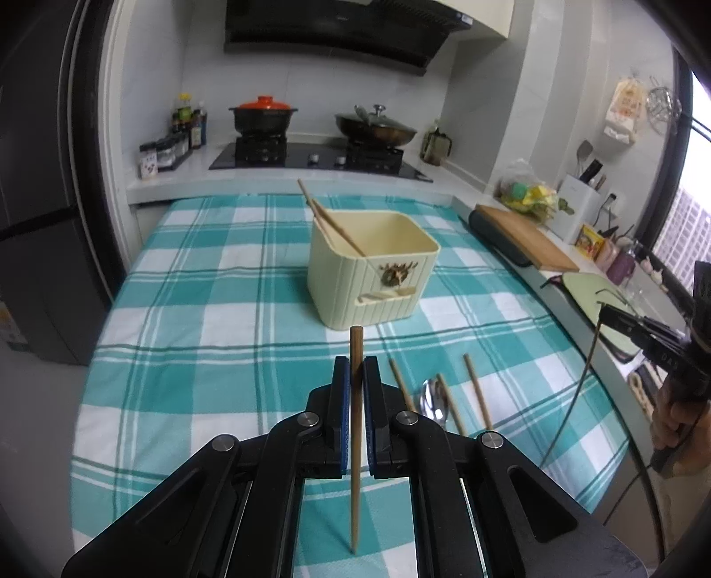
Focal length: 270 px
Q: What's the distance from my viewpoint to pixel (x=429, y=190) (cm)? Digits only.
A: 81.2
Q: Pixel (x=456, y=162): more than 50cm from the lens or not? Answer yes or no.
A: Yes
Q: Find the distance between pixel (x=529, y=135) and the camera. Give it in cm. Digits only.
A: 79.6
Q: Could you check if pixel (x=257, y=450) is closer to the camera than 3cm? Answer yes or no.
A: No
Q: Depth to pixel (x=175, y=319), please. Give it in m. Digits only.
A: 0.335
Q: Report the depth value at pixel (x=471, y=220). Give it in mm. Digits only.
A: 744
